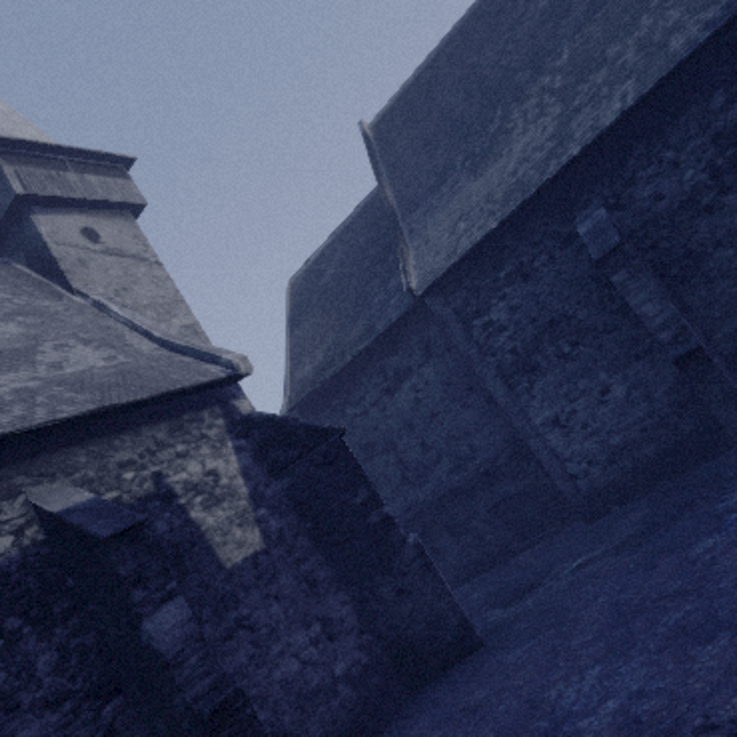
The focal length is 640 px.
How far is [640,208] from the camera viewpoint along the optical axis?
1356 centimetres

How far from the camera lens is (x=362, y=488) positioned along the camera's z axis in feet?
40.5

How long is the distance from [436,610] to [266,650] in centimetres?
332

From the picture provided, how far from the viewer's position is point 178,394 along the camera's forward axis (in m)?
11.7

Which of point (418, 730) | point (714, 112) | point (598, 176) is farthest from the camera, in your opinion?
point (598, 176)

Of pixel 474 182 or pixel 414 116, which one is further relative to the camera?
pixel 414 116

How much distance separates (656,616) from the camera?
830cm

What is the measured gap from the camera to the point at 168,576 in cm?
870

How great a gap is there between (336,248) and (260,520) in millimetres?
12281

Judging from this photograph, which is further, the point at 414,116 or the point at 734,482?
the point at 414,116

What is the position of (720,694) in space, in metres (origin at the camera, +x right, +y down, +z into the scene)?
(3.24, 3.00, 5.91)

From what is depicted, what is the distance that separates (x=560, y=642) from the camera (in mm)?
9580

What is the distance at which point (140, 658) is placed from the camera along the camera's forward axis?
329 inches

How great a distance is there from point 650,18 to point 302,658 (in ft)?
47.4

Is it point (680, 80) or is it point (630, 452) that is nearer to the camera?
point (680, 80)

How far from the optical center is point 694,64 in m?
12.6

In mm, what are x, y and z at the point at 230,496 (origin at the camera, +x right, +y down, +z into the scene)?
(-2487, 2305, 11595)

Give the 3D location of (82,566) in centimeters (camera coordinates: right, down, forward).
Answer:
(-388, 268, 873)

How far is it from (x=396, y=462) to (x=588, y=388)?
20.4 feet

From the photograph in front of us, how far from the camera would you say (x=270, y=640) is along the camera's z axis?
34.3ft

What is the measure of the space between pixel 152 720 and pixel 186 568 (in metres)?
2.27

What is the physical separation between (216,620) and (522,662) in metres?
4.76

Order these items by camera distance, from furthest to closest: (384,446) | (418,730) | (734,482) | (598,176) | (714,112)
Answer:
(384,446)
(598,176)
(714,112)
(734,482)
(418,730)
